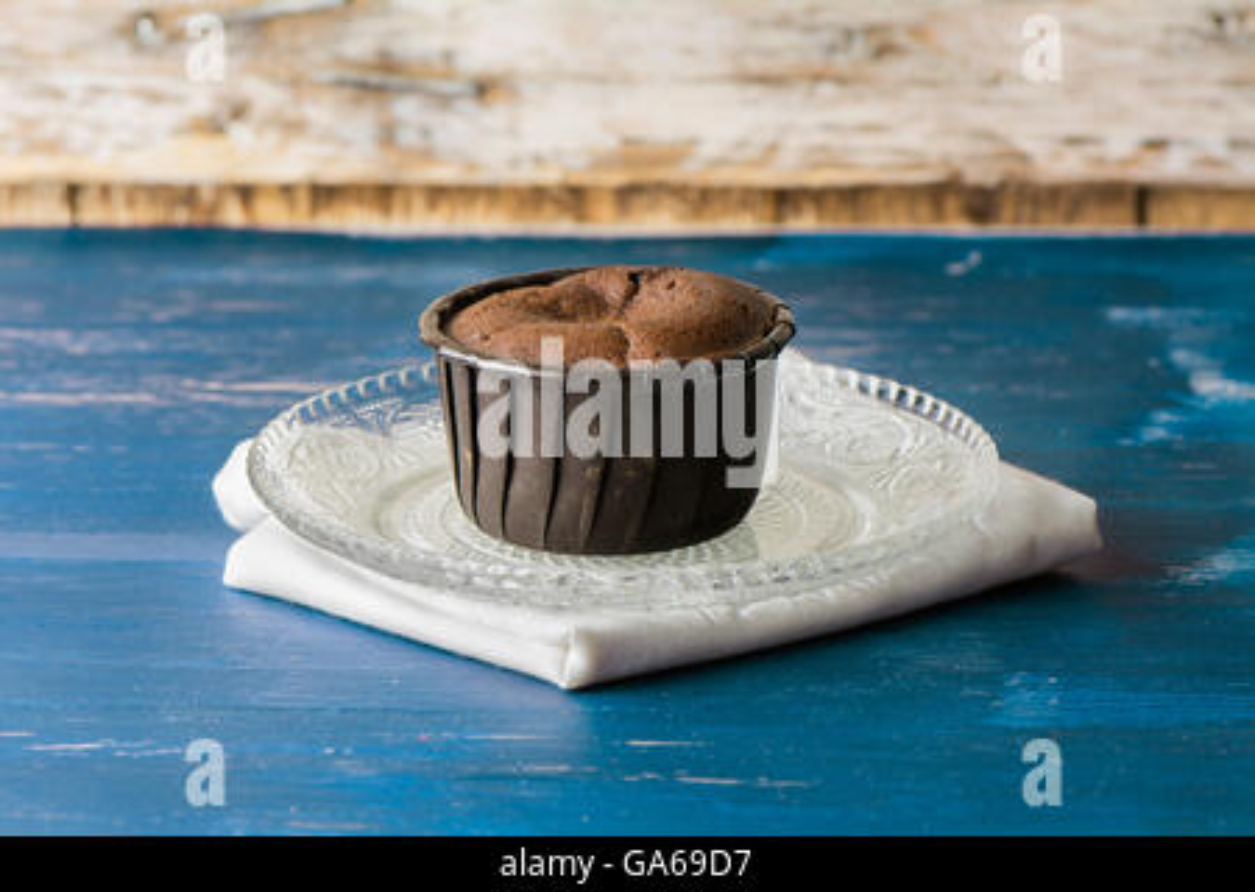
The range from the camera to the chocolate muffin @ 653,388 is 48 centimeters.
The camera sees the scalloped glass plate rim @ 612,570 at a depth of 48 centimeters.
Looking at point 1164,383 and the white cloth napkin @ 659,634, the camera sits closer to the white cloth napkin @ 659,634.
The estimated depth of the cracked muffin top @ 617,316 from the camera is 51 centimeters.
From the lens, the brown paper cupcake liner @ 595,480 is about 48 centimeters away.
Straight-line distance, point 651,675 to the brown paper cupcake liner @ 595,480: 4 centimeters.
